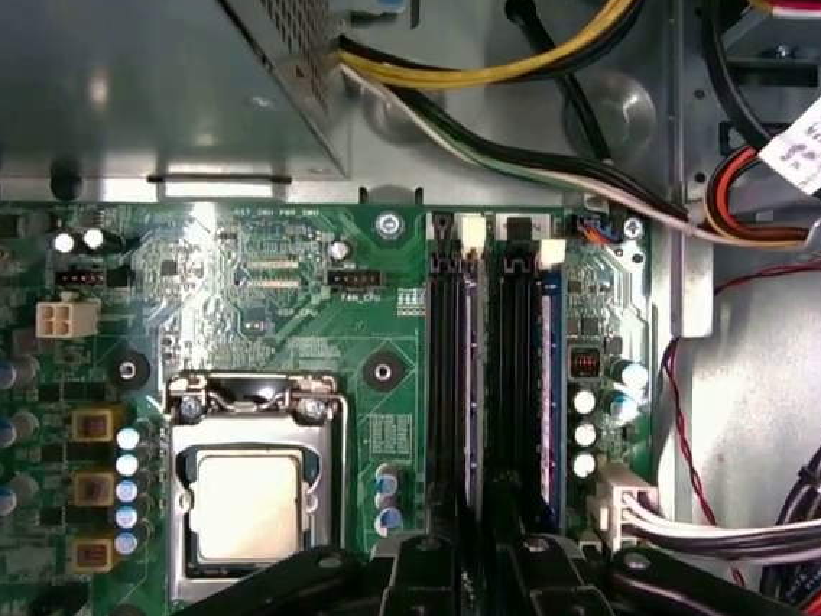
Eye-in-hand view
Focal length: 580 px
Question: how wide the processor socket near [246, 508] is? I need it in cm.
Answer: 3.1 cm or so.

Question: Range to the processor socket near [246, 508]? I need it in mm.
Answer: It's roughly 163 mm from the lens.

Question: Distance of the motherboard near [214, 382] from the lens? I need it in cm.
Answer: About 16.7 cm from the camera.

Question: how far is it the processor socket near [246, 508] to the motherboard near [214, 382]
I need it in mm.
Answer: The distance is about 37 mm.

